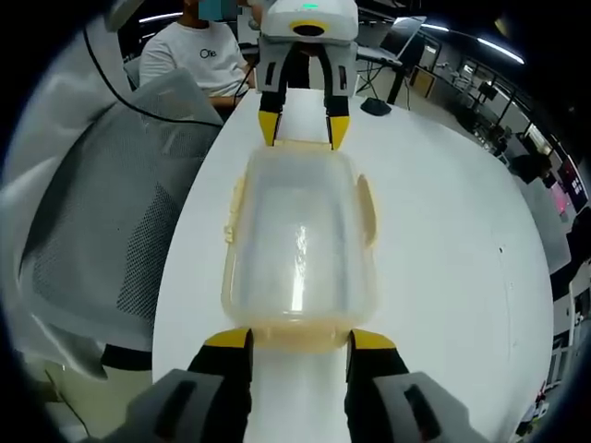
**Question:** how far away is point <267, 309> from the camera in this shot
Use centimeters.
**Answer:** About 16.9 centimeters.

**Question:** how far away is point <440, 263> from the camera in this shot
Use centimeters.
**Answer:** About 21.8 centimeters.

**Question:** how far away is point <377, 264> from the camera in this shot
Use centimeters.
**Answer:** About 21.3 centimeters.

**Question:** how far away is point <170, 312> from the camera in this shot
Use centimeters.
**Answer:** About 17.0 centimeters.

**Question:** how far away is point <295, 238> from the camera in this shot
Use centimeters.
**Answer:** About 20.6 centimeters.

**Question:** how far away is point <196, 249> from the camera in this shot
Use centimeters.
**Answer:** About 20.7 centimeters.

